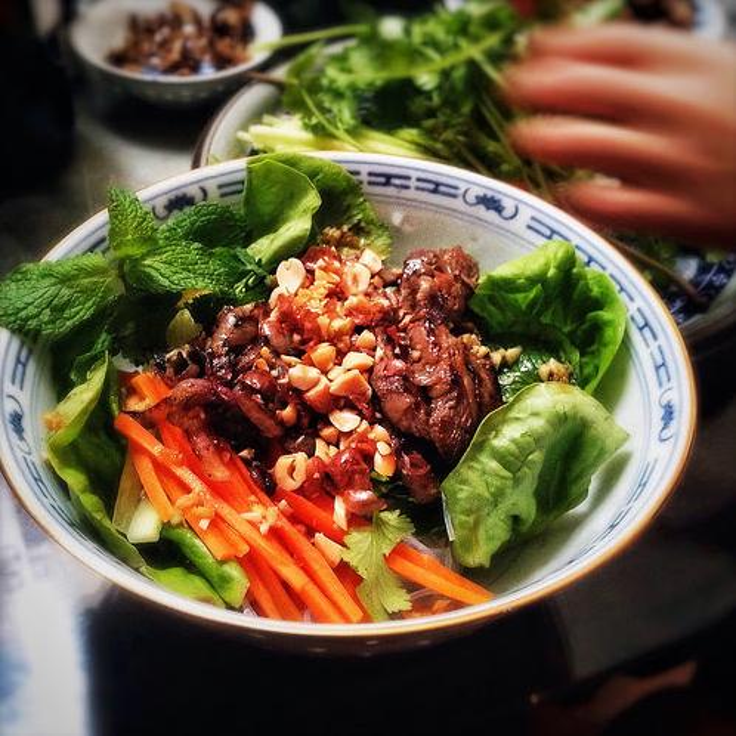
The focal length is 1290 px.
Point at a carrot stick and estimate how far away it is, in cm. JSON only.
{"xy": [263, 547], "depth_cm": 33.8}
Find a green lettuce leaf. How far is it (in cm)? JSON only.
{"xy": [90, 457], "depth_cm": 34.8}
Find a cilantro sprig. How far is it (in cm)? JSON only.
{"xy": [376, 566], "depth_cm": 34.1}
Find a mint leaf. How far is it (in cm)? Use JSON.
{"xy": [185, 269], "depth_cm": 36.6}
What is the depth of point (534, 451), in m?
0.347
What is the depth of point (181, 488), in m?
0.345
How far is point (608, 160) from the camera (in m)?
0.323
